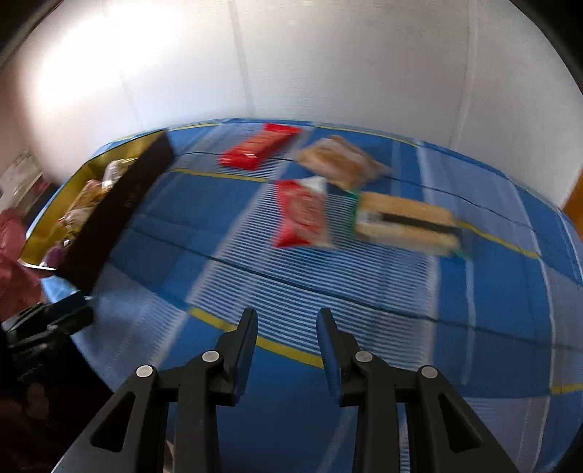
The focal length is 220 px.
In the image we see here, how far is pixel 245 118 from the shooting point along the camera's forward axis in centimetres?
36.6

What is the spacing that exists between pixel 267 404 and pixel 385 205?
0.17 m

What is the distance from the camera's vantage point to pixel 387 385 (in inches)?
2.44

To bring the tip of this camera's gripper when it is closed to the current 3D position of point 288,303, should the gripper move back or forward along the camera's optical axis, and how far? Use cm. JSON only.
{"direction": "forward", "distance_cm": 2.2}

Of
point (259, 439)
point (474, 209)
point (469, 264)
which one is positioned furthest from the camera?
point (474, 209)

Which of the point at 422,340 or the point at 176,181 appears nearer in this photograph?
the point at 422,340

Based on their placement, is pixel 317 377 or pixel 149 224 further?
pixel 149 224

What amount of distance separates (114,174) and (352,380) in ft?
1.35

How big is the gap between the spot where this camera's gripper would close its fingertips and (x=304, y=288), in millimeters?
33

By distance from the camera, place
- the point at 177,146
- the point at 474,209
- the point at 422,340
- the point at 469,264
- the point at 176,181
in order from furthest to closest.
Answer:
the point at 177,146 > the point at 176,181 > the point at 474,209 > the point at 469,264 > the point at 422,340

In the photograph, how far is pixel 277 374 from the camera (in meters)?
0.12

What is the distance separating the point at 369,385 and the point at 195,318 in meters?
0.13

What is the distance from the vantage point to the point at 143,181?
247 millimetres

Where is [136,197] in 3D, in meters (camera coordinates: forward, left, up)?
(0.238, 0.197, 0.074)

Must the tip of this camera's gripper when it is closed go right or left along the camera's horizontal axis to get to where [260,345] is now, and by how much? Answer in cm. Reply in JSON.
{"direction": "left", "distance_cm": 1.9}

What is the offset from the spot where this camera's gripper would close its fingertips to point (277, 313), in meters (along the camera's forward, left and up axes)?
(0.019, 0.008, -0.004)

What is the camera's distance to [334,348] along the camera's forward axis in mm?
84

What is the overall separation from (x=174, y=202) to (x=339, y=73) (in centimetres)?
32.2

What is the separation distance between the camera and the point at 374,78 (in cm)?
25.5

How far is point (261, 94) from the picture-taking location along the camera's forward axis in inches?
13.58

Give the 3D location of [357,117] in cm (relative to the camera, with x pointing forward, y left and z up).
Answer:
(32.7, -12.4, 24.0)

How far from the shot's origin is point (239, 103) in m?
0.37

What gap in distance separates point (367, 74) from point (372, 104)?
5.6cm

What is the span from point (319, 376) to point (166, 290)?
13.7 cm

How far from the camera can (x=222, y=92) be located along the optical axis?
14.12 inches

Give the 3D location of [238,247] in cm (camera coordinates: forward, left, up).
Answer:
(18.5, 4.1, 0.5)

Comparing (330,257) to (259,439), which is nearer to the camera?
(259,439)
